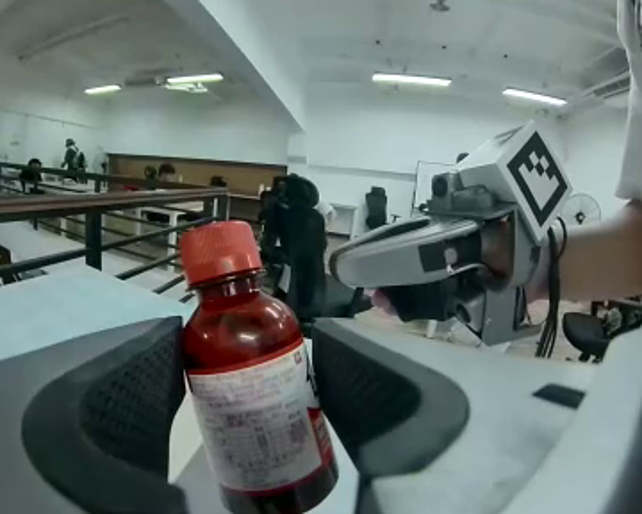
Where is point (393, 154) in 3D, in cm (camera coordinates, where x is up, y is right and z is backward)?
(200.2, 153.1, -529.0)

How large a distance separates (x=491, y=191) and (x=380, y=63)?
211.01 inches

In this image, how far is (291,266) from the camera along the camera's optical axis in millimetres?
1603

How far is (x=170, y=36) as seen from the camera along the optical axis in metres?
2.96

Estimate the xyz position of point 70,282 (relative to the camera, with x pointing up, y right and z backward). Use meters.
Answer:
(-0.126, -0.741, -0.615)

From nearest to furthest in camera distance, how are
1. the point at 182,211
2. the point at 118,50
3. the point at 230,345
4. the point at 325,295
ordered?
the point at 230,345 < the point at 325,295 < the point at 182,211 < the point at 118,50

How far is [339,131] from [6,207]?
18.036 feet

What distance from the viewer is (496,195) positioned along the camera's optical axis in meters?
0.20

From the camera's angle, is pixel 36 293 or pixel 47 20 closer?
pixel 36 293

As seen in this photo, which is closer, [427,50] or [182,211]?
[182,211]

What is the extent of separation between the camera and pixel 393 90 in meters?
4.90

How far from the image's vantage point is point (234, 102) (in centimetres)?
480.7

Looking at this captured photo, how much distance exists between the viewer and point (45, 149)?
12.773 ft

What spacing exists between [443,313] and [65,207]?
1134 mm

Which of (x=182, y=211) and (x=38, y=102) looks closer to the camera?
(x=182, y=211)

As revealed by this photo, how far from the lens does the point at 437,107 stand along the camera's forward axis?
4.97 meters

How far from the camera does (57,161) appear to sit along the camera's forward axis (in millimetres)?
4286

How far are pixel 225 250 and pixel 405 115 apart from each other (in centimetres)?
597.2

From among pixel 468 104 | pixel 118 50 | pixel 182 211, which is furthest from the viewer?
pixel 468 104

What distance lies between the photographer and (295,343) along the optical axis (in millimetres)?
94

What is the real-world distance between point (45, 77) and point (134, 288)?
24.018 ft

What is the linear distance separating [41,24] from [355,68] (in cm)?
595.2

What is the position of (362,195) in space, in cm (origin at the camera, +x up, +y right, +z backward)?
(123.9, 89.1, -558.5)
